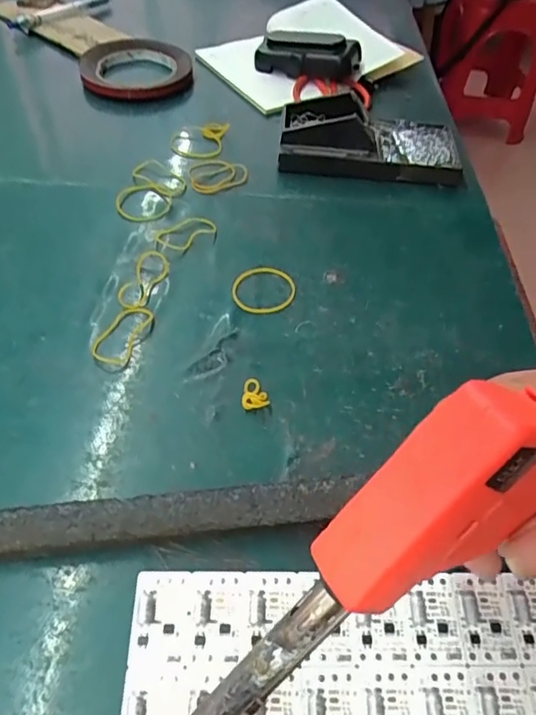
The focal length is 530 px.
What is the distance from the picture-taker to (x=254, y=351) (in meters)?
0.345

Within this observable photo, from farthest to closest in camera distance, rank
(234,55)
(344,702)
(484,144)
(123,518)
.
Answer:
(484,144) > (234,55) > (123,518) > (344,702)

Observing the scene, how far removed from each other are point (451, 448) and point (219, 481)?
0.519 feet

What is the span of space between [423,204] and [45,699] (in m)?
0.421

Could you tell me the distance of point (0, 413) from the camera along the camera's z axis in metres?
0.312

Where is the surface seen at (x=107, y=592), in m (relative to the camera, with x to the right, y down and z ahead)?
(-0.077, 0.112, 0.254)

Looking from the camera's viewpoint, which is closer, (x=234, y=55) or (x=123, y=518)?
(x=123, y=518)

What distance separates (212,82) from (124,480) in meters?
0.480

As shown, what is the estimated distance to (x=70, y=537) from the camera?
252 mm

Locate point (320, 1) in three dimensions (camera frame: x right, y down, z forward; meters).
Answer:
(0.067, -0.452, 0.673)

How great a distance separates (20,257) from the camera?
1.293 feet

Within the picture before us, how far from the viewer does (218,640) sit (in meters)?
0.242

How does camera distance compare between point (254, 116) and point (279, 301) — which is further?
point (254, 116)

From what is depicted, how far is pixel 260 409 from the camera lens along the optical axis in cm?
31.7

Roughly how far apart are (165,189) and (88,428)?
0.749 ft

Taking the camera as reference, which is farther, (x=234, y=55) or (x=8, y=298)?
(x=234, y=55)

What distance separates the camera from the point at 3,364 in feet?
1.089

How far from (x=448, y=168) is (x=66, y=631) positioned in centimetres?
44.1

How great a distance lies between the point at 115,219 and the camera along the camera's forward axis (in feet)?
1.386

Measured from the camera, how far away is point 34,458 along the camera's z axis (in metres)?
0.294

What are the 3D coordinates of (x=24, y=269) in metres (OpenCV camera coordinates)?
(-0.178, -0.064, 0.387)

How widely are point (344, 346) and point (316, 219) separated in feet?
0.455

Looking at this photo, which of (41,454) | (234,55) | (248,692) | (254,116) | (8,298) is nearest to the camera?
(248,692)
